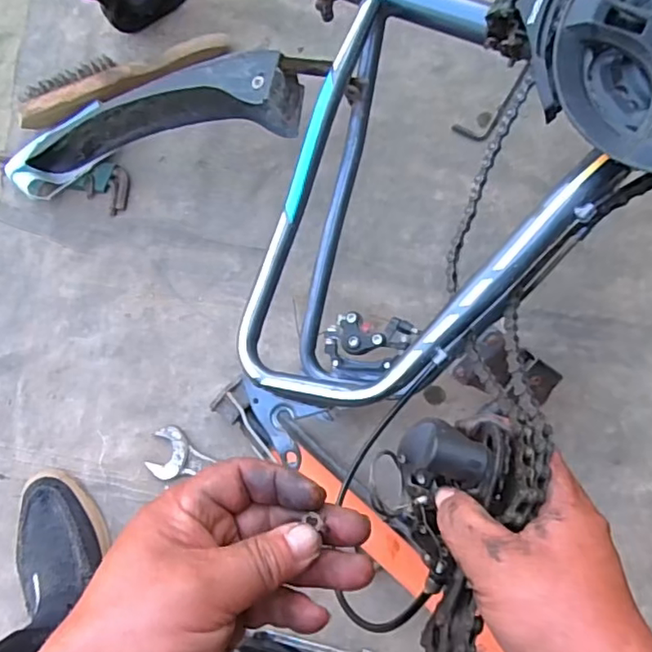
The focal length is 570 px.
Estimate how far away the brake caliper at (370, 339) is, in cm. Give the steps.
Opposite edges: (324, 332), (411, 344)
Real size ≈ 8.6 cm
Size in pixels = √((411 − 324)² + (344 − 332)²) = 88 px
Distance from the camera = focal length × real size / size in pixels = 570 × 8.6 / 88 = 55.7 cm
